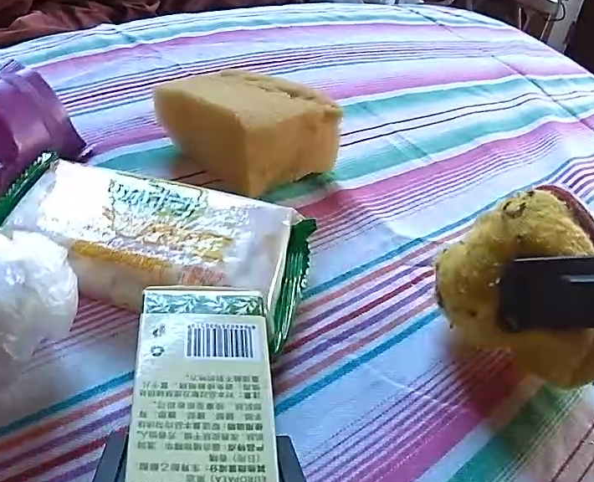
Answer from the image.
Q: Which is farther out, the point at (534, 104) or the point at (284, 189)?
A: point at (534, 104)
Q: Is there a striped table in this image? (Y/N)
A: Y.
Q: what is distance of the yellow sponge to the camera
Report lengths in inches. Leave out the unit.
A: 7.4
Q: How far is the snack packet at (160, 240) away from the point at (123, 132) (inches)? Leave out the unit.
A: 4.0
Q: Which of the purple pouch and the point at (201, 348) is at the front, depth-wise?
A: point at (201, 348)
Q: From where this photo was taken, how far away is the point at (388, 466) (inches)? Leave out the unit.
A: 5.2
